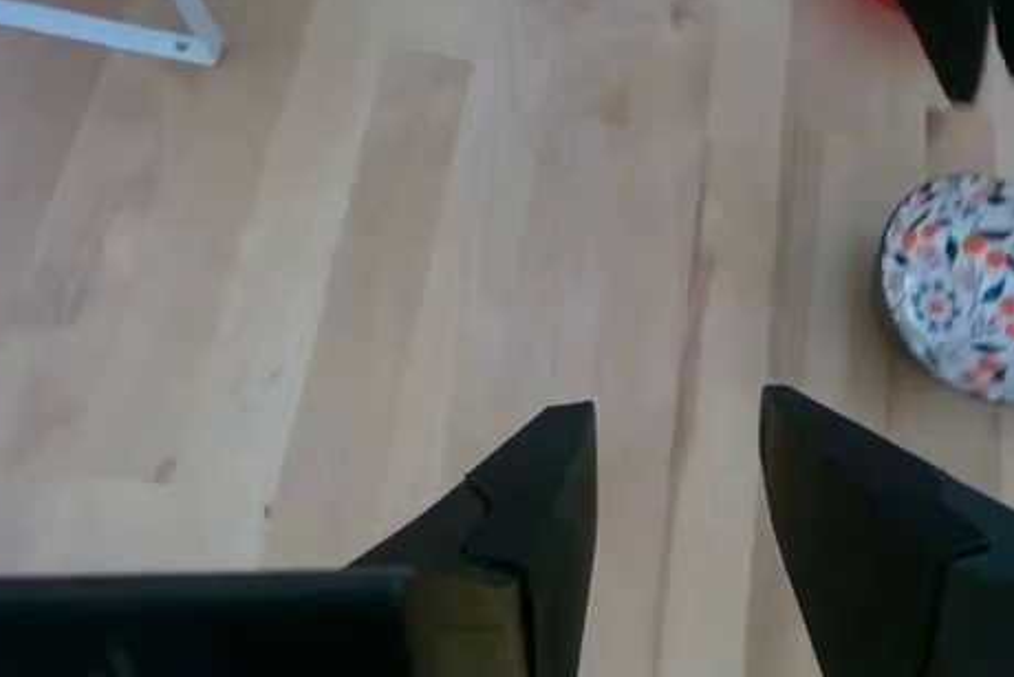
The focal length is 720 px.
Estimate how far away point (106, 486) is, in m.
0.322
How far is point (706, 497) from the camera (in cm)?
36.3
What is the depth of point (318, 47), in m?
0.397
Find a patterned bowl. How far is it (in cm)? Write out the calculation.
Pixel: (984, 276)
Opposite edges: (986, 177), (986, 398)
Size in pixels = 398 - 177 = 221 px
True size ~ 11.7 cm
Distance = focal length * true size / size in pixels = 720 * 11.7 / 221 = 38.1 cm
